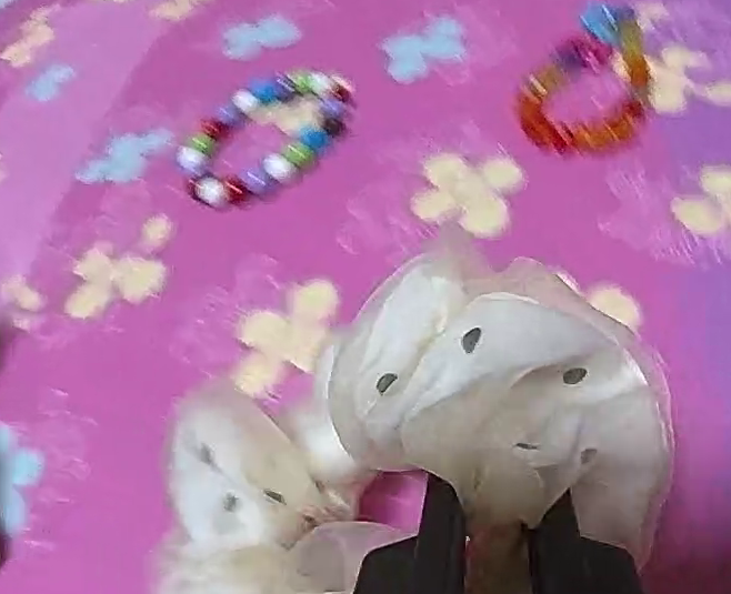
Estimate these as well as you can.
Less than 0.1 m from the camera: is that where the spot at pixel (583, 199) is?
No.
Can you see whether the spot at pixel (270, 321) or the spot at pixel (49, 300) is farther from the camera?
spot at pixel (49, 300)
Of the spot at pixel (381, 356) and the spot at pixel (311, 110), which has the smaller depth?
spot at pixel (381, 356)
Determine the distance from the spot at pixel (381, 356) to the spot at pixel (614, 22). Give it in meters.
0.204
